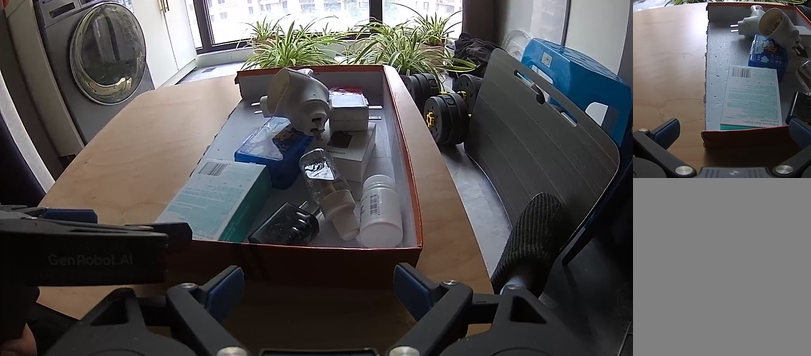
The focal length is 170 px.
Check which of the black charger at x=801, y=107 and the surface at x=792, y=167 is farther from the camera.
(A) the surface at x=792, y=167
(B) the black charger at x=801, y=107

(B)

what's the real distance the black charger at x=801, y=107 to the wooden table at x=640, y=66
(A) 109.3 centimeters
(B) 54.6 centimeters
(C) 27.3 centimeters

(C)

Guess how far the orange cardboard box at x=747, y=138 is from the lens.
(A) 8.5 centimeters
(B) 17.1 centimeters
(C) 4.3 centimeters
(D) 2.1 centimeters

(B)

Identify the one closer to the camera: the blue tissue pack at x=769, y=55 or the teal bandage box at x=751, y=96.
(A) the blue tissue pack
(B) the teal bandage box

(B)

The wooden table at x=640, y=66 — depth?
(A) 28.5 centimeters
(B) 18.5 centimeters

(A)

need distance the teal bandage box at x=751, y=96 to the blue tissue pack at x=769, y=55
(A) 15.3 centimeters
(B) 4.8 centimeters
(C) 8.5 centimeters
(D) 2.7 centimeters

(C)

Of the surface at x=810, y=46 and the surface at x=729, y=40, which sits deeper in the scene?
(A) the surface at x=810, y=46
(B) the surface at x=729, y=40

(B)

